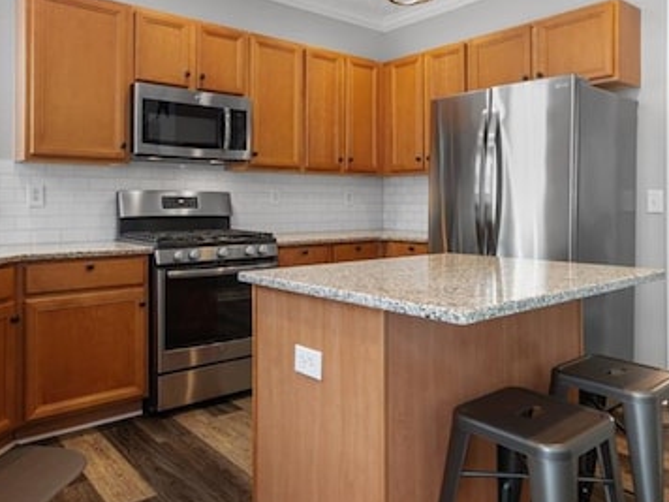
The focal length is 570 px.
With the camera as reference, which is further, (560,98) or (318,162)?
(318,162)

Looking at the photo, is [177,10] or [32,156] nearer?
[32,156]

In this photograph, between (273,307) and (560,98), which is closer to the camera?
(273,307)

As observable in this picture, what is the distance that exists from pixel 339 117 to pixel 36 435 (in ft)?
9.18

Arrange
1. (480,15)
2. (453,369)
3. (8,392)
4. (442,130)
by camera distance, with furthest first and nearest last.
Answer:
(480,15) > (442,130) > (8,392) > (453,369)

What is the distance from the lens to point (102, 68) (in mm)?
3116

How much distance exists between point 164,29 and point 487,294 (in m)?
2.79

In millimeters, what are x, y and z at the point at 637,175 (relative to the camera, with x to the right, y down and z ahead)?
(1741, -438, 3230)

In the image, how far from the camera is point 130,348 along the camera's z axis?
3.03 meters

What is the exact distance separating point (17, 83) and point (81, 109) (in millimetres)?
372

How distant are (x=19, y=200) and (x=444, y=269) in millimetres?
2495

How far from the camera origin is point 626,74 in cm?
310

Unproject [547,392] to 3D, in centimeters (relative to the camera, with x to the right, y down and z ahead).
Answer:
(72, 47, 197)

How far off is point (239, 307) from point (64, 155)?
1.27 metres

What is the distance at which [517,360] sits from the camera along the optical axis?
1.88 metres

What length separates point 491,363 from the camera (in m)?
1.78

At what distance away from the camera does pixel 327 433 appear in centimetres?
166

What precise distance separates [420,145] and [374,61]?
36.0 inches

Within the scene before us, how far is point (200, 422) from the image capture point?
307 cm

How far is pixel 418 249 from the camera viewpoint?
405 centimetres

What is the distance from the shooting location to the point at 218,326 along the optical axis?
328 cm

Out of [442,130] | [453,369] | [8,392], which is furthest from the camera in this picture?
[442,130]

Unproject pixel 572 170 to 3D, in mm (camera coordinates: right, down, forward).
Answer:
(1172, -405, 2776)
